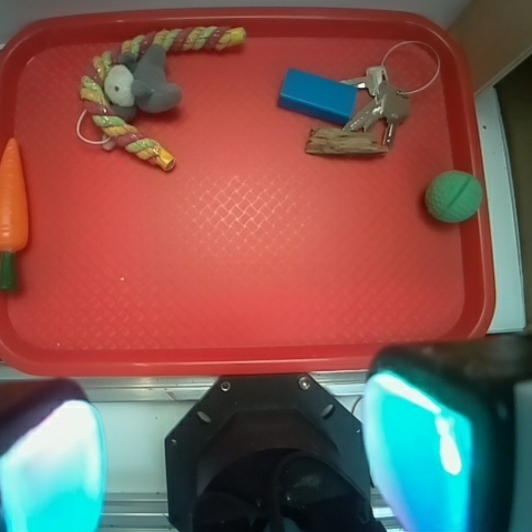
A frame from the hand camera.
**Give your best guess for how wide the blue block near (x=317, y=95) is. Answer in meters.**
0.035 m

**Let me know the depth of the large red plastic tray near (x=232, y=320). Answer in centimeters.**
29.5 cm

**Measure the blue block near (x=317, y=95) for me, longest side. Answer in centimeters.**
6.4 cm

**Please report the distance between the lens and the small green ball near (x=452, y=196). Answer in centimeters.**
28.7 cm

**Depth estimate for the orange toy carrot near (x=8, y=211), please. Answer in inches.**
10.8 in

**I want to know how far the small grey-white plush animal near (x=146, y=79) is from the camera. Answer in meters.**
0.289 m

